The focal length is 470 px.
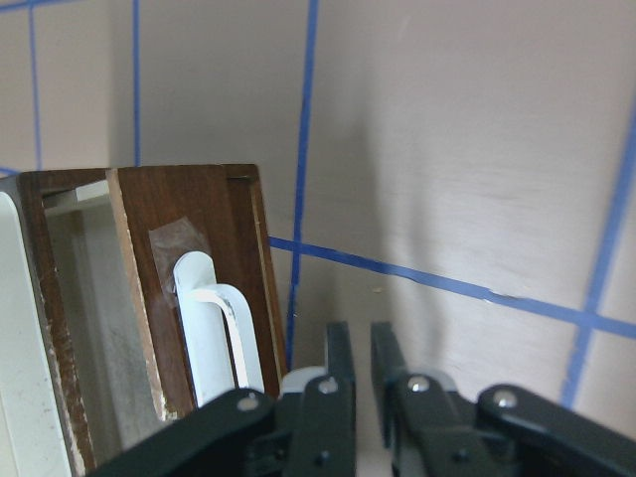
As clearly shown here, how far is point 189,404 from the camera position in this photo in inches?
10.33

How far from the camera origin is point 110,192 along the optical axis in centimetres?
24.1

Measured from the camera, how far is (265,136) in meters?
0.416

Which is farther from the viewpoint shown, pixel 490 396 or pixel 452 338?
pixel 452 338

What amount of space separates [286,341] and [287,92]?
0.227 m

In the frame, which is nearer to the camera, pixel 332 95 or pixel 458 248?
pixel 458 248

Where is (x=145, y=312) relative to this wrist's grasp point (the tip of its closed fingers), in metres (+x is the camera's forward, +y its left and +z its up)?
(0.087, 0.107, -0.002)

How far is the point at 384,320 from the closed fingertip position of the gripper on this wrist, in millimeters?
227

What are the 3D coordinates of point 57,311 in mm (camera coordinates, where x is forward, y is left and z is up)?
(278, 161, -45)

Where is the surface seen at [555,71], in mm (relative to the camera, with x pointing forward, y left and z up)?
(281, -139, 100)

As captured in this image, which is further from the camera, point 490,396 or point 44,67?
point 44,67

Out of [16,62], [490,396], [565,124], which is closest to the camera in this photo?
[490,396]

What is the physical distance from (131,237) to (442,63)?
22.9 cm

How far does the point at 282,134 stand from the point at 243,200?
0.219ft

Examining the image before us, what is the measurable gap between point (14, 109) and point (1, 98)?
0.043 m

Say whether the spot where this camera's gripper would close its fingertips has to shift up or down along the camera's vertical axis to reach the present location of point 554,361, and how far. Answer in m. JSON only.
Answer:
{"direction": "down", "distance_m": 0.045}

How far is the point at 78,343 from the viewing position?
28.6 cm

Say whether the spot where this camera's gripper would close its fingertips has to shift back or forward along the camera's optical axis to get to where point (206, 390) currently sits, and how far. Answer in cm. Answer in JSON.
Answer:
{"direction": "forward", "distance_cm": 10.7}

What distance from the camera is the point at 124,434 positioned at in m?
0.305

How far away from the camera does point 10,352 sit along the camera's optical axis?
262mm

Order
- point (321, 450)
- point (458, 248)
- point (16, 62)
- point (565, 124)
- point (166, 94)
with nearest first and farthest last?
point (321, 450) < point (565, 124) < point (458, 248) < point (166, 94) < point (16, 62)

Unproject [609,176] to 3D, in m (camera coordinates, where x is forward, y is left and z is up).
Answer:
(0.275, -0.168, 0.036)

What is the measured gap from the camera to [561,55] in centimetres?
27.8

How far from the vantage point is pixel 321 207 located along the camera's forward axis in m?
0.395

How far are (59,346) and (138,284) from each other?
3.21 inches

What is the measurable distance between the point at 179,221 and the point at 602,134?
25.1cm

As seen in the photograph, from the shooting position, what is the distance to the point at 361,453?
418mm
